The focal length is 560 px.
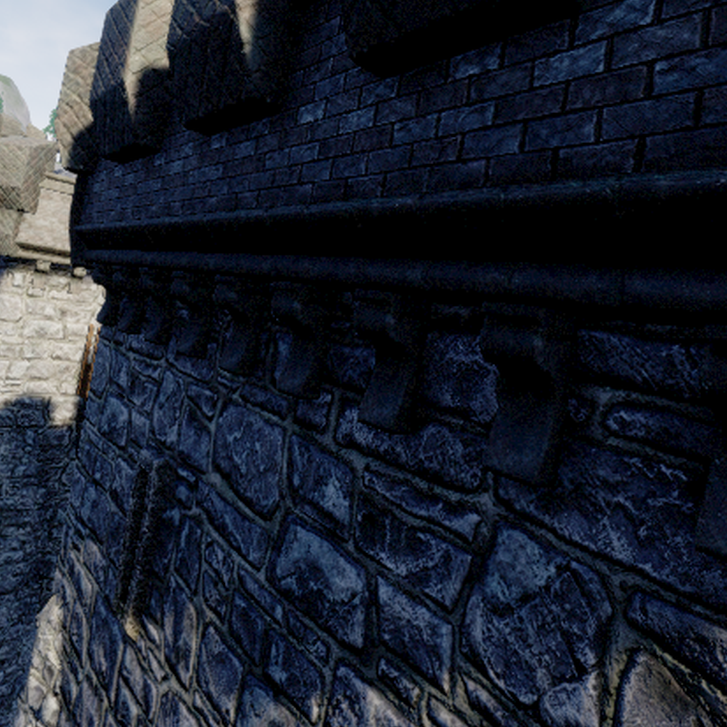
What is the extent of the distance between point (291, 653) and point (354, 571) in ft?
3.15

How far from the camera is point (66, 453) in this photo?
18488 mm

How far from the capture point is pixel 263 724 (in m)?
4.55

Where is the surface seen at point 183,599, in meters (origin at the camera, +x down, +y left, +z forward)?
(2.17, 1.68, 5.71)

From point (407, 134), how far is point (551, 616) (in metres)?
2.58

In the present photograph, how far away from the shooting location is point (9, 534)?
17606 mm

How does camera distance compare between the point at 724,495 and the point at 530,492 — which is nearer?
the point at 724,495

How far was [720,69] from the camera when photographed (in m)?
1.85

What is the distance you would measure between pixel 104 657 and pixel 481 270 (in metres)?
6.79

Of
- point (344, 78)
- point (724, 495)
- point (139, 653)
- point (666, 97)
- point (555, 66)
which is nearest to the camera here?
point (666, 97)

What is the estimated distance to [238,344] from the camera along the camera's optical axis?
507 centimetres

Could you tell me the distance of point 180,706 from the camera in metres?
5.56

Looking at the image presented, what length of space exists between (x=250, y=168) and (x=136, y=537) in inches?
173

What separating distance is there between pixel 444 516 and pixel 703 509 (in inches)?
57.4

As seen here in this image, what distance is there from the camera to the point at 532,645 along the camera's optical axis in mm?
2888

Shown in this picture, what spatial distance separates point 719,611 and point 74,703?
7.97m

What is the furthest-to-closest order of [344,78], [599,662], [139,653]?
[139,653]
[344,78]
[599,662]

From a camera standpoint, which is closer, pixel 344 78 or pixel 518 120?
pixel 518 120

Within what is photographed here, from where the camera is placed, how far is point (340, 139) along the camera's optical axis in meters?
3.54

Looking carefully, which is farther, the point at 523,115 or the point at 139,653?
the point at 139,653

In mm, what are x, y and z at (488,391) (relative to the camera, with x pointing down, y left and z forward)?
(135, -698, 3148)

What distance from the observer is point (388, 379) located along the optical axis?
11.8ft

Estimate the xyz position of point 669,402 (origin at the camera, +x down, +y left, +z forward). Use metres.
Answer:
(0.15, -1.32, 2.43)
